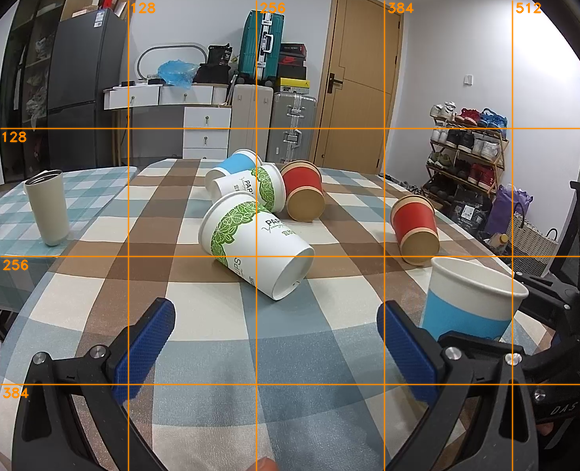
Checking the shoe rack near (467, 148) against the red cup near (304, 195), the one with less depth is the red cup.
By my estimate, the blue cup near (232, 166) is 42 cm from the camera.
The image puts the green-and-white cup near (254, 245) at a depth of 22 cm.
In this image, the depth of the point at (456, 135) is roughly 170 cm.
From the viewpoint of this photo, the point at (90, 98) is 124 cm away.
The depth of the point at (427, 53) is 200 cm.
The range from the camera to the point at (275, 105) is 187 cm.
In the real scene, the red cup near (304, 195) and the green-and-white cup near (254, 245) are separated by 18 cm, point to point.
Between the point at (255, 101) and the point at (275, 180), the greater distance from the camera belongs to the point at (255, 101).
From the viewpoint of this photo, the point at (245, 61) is 171 cm away.
